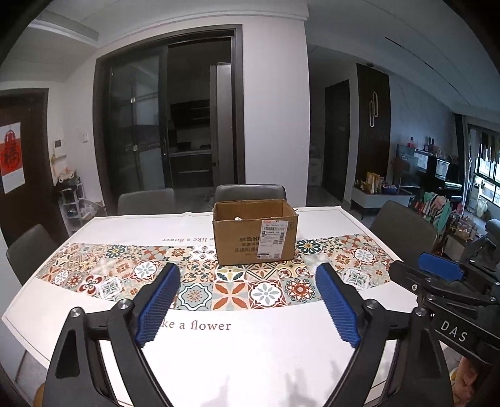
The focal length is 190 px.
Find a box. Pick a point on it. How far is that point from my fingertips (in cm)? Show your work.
Where the fingertips would meet: pixel (247, 263), depth ≈ 13.1 cm
Box: pixel (264, 234), depth ≈ 52.0 cm
Forward = object depth - fingertip depth = 52.0 - 13.1 = 38.9 cm
Right of the fingertips ≈ 4.7 cm
Down from the fingertips ≈ 2.2 cm
Straight-line distance = √(forward² + right² + down²) = √(38.9² + 4.7² + 2.2²) = 39.2 cm
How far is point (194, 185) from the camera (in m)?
3.59
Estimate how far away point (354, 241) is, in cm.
64.6
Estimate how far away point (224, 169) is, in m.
1.84
